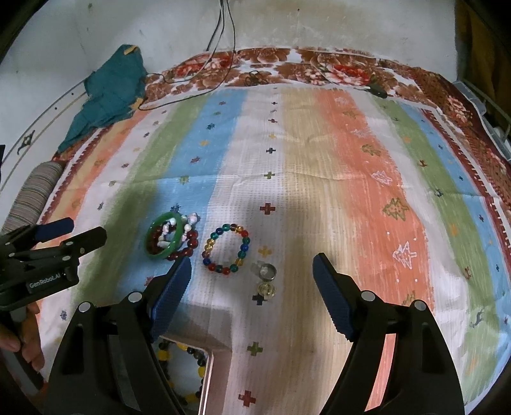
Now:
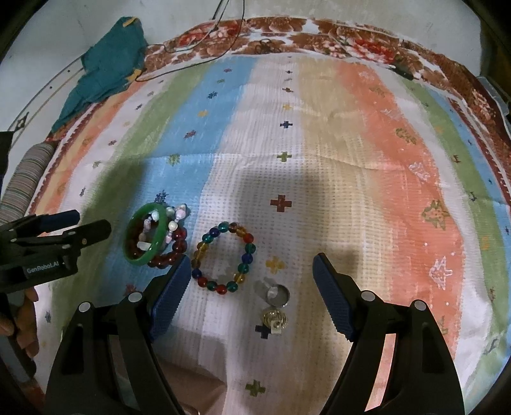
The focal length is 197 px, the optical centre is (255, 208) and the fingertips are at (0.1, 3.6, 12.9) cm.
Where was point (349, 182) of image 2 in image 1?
[318, 189]
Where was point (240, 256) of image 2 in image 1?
[239, 246]
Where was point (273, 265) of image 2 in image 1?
[263, 252]
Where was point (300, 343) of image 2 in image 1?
[287, 307]
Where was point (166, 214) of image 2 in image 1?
[181, 220]
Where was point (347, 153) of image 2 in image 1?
[318, 169]
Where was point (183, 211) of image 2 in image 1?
[195, 217]
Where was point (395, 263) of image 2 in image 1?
[360, 247]
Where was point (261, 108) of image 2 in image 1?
[252, 137]
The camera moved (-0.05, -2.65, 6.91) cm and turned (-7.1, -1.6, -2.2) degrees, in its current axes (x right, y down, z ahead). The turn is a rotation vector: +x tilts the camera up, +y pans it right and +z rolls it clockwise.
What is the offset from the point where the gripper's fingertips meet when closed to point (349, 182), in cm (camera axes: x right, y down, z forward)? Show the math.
Match in image 1: (318, 189)
Lens distortion: too large to triangulate
Depth by eye: about 19.3 cm
Right of the camera: about 10.2 cm
Down from the camera: about -2.9 cm
Offset = (right, down, depth) - fingertips = (10.2, -2.9, 19.3) - (0.1, 3.6, 12.9) = (10.1, -6.5, 6.4) cm
If I closed now, would that point be between the fingertips? no
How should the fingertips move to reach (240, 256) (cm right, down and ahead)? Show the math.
Match in image 1: (239, 246)
Lens distortion: small
With the camera's turn undone = (239, 246) rotated by (7.1, 1.6, 2.2) degrees = (244, 221)
Shift in y = 221 - 256 = -35 px
Pixels from centre = 221 - 208 = 13 px
Depth = (focal length * move down - pixels from centre * move ahead) / shift = (197 * (-2.65) - 13 * 6.91) / (-35) = (-522.05 - 89.83) / (-35) = -611.88 / (-35) = 17.5 cm
Right of the camera = (x - centre x) * depth / focal length = (240 - 255) * 17.5 / 197 = -1.3 cm
Down from the camera = (y - centre y) * depth / focal length = (256 - 208) * 17.5 / 197 = 4.3 cm
Offset = (right, down, depth) - fingertips = (-1.3, 4.3, 17.5) - (0.1, 3.6, 12.9) = (-1.4, 0.7, 4.6) cm
If I closed now, would that point be between the fingertips? no
